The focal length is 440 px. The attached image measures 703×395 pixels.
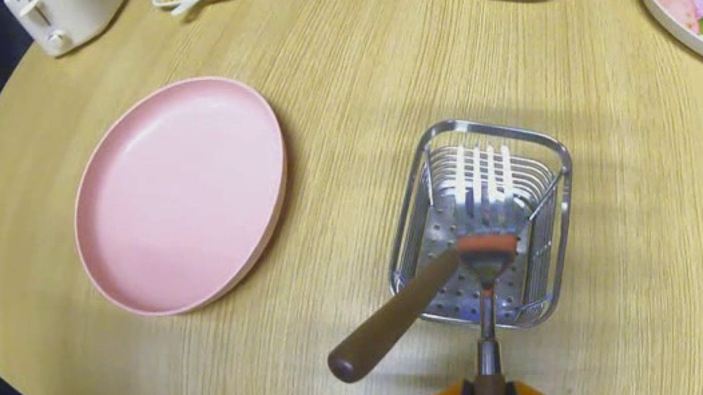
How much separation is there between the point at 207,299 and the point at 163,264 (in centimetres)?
6.2

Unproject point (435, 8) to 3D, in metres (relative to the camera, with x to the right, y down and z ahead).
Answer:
(0.062, -0.192, 0.351)

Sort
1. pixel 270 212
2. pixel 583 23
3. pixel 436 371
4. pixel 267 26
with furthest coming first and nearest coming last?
pixel 267 26, pixel 583 23, pixel 270 212, pixel 436 371

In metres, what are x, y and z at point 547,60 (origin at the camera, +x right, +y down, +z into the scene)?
(0.147, -0.128, 0.306)

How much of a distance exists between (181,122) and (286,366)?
0.752ft

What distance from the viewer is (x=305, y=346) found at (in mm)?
266

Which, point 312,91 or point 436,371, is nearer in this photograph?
point 436,371

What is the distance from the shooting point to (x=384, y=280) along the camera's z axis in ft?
0.890

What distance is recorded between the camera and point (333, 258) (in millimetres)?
285

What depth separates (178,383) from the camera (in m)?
0.276

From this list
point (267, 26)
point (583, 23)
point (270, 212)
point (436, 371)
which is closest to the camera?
point (436, 371)

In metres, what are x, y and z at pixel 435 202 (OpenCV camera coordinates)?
(0.047, 0.003, 0.243)

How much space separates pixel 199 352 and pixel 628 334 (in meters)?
0.288

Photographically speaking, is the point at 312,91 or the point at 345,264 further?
the point at 312,91

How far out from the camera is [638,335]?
0.707 feet

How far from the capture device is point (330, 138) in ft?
1.051

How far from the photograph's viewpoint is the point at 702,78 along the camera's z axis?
268 millimetres

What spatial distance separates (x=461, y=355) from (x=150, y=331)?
0.754ft

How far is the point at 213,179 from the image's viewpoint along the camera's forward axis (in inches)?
12.56

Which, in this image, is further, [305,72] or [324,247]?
[305,72]

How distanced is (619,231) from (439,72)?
19.1 centimetres

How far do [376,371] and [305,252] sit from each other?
3.89 inches

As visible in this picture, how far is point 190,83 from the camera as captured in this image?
0.331 m
